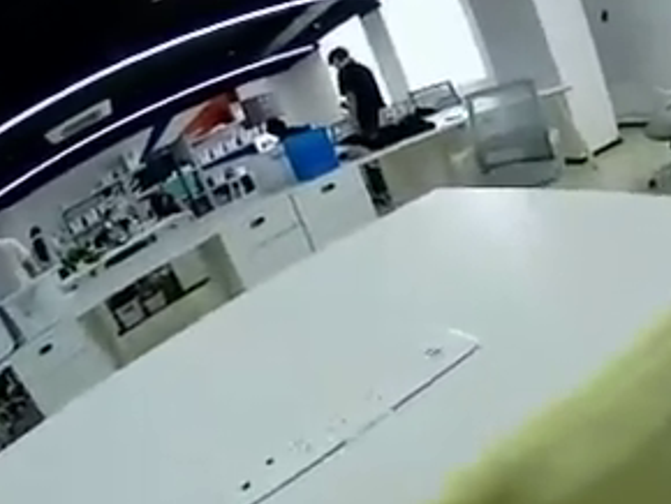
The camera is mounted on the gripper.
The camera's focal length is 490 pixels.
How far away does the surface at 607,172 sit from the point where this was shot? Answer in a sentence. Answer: The estimated depth of the surface at 607,172 from the camera is 347.5 centimeters.
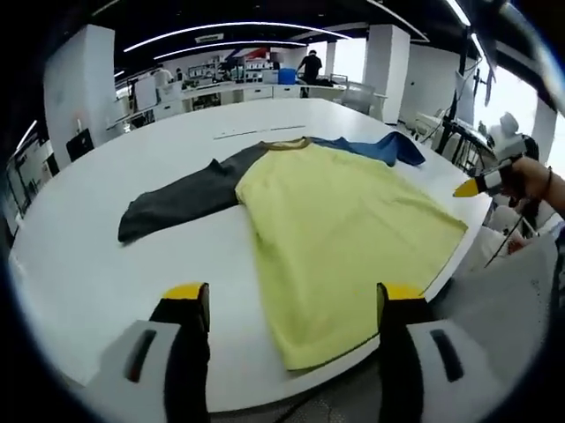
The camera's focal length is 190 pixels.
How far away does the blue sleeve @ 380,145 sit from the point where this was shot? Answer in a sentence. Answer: The estimated depth of the blue sleeve @ 380,145 from the camera is 47.8 centimeters.
